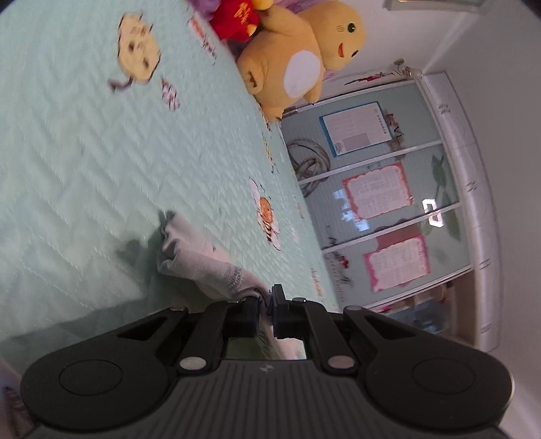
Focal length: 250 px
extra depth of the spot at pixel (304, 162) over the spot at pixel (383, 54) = 81.7 centimetres
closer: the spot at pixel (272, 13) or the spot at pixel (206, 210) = the spot at pixel (206, 210)
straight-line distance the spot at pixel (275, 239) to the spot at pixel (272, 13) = 75.5 centimetres
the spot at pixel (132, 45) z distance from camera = 17.6 centimetres
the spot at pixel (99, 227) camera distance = 12.1 centimetres
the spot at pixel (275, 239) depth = 50.4 centimetres
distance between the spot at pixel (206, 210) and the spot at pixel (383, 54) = 203.8 centimetres
